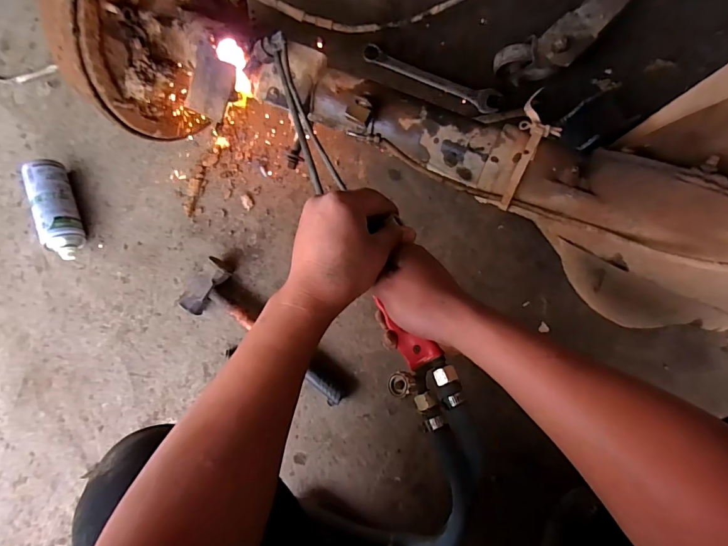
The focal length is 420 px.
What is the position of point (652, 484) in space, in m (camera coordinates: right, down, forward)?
(0.165, 0.121, 0.231)

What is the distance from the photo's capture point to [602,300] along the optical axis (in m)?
0.46

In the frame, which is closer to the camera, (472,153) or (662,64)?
(472,153)

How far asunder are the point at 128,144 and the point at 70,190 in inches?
5.11

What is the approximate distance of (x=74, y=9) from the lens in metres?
0.49

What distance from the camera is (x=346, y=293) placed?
34.2cm

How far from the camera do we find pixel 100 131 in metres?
0.81

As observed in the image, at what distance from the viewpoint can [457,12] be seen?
713 mm

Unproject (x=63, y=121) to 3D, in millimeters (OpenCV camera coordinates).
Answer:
(-571, -289, 829)

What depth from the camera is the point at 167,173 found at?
77.9 centimetres

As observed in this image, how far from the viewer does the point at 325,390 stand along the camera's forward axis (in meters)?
0.67

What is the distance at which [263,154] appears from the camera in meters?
0.75

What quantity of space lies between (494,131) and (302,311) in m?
0.33

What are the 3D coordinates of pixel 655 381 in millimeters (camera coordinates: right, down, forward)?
(427, 159, 592)

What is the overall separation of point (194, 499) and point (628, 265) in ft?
1.36

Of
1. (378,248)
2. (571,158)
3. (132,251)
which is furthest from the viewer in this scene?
(132,251)

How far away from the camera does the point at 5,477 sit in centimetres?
77.3

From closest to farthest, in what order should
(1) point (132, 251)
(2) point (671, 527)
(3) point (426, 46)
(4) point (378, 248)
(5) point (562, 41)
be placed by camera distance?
1. (2) point (671, 527)
2. (4) point (378, 248)
3. (5) point (562, 41)
4. (3) point (426, 46)
5. (1) point (132, 251)

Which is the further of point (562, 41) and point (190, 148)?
point (190, 148)

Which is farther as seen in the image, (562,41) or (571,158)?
(562,41)

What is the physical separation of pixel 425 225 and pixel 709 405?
0.48 m

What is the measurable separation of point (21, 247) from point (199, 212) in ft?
1.19

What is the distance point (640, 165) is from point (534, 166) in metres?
0.11
